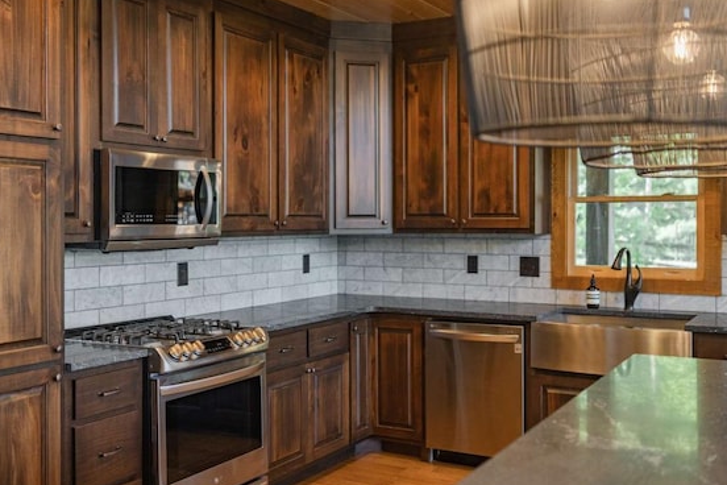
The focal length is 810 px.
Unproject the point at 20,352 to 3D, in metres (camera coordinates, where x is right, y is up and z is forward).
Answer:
(-1.06, -0.34, 2.47)

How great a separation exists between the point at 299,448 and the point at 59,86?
223 cm

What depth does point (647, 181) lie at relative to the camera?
459 centimetres

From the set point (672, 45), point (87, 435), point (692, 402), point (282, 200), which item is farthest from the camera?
point (282, 200)

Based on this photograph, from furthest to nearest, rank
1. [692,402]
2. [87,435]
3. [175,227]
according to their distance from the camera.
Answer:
[175,227] → [87,435] → [692,402]

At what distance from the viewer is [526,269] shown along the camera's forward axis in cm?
483

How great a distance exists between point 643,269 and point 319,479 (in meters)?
2.13

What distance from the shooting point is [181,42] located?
11.9 feet

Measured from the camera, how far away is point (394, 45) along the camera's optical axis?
4822 mm

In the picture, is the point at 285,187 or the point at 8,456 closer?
the point at 8,456

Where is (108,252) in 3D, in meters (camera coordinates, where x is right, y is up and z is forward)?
(-1.07, -0.04, 3.39)

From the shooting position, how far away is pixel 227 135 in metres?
3.92

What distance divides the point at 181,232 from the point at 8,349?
1.18 metres

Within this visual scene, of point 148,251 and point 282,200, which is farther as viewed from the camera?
point 282,200

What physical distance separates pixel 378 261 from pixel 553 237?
3.79 feet

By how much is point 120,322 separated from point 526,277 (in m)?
2.38

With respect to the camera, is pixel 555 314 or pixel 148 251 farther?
pixel 555 314

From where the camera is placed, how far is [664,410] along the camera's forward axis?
2124mm

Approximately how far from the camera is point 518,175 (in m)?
4.53

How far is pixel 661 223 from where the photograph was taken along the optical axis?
454cm

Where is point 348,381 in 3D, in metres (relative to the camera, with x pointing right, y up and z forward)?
(-0.08, -0.77, 4.49)

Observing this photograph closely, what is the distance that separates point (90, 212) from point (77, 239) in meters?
0.12

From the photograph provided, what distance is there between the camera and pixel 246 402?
3.60 meters
